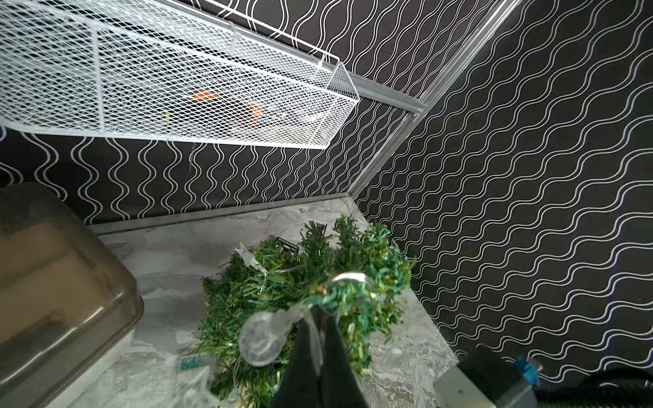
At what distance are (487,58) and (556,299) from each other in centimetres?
59.9

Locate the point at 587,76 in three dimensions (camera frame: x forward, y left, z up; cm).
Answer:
(49.0, -57.3, 23.4)

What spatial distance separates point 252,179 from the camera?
0.610m

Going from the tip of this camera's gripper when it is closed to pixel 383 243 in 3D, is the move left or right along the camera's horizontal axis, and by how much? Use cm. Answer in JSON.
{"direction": "right", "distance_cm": 5.1}

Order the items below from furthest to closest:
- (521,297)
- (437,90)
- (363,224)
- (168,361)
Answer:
(363,224)
(437,90)
(521,297)
(168,361)

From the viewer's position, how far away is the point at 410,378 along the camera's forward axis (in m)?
0.565

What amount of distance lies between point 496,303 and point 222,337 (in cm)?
72.8

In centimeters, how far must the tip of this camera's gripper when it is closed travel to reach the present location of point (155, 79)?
23.9

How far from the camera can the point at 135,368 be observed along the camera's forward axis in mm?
347

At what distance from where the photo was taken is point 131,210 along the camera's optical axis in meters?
0.476

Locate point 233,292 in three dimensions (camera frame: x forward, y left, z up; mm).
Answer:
(239, 92, -98)

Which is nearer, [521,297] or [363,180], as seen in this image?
[521,297]

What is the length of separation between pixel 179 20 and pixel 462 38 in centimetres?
69.4

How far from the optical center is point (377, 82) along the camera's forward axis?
0.584 m

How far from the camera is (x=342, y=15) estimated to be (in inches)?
16.42

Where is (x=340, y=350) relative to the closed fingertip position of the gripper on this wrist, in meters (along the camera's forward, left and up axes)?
(-0.026, -0.006, 0.005)

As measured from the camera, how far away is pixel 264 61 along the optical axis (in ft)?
1.144

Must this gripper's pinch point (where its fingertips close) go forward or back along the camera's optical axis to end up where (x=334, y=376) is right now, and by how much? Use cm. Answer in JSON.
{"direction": "back", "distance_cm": 3.5}

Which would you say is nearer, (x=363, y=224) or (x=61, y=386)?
(x=61, y=386)

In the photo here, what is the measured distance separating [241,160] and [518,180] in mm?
701

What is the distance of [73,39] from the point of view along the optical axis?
0.171m

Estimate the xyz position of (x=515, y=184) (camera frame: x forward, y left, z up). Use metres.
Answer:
(0.591, -0.502, 0.021)

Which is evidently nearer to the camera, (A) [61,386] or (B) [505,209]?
(A) [61,386]

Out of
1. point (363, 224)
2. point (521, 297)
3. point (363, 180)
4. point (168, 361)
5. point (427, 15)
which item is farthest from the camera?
point (363, 180)

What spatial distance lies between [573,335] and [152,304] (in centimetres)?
89.5

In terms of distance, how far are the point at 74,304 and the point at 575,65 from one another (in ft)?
2.993

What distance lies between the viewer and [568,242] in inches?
20.56
